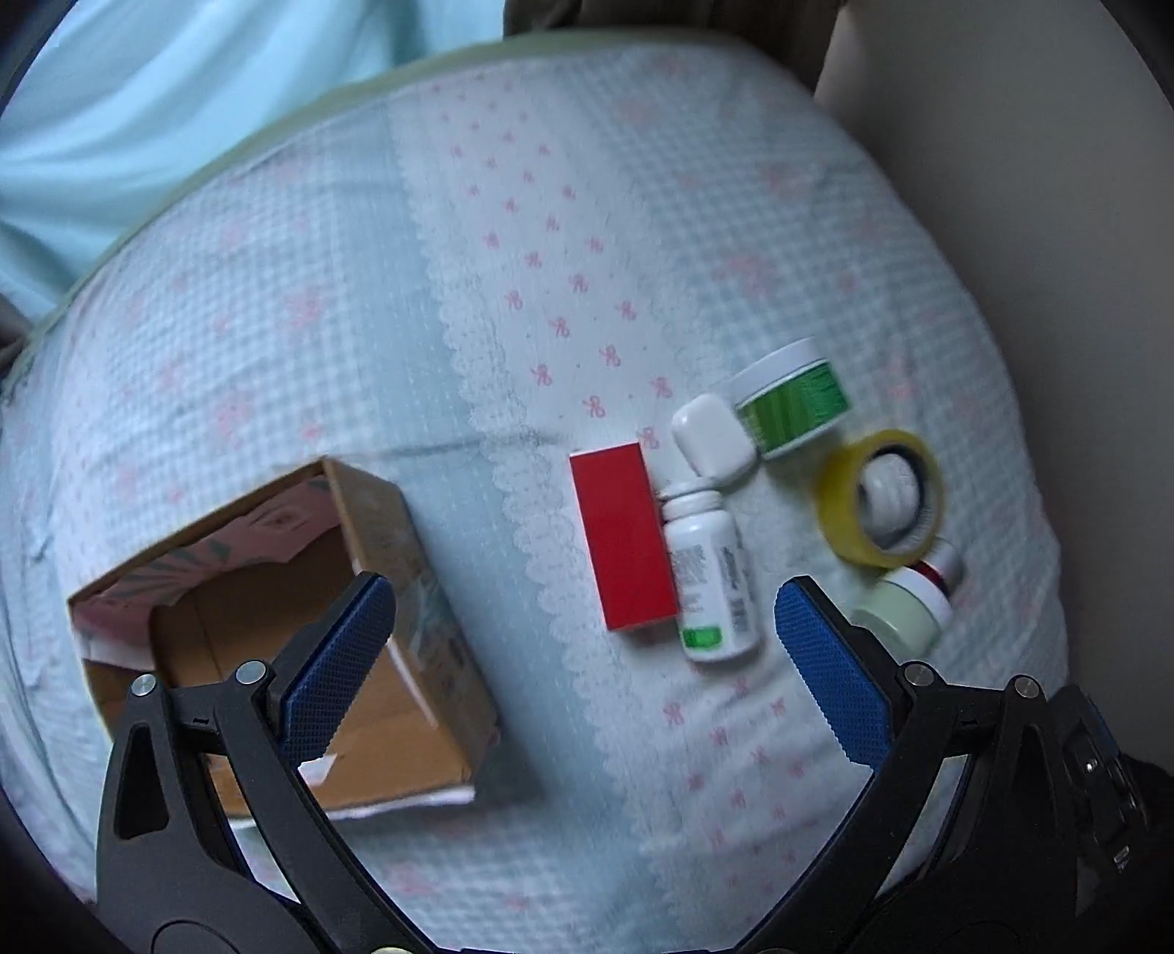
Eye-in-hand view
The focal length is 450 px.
Tell me the actual length of the red box @ 617,501. I need it in meters. Answer: 0.098 m.
What distance is the white bottle @ 719,621 from the camera at? I need it in meters. Answer: 0.223 m.
Quick check: width of the red box @ 617,501? I need it in meters. Answer: 0.040 m.
What's the depth to the red box @ 617,501? I need it in meters. Answer: 0.242 m.
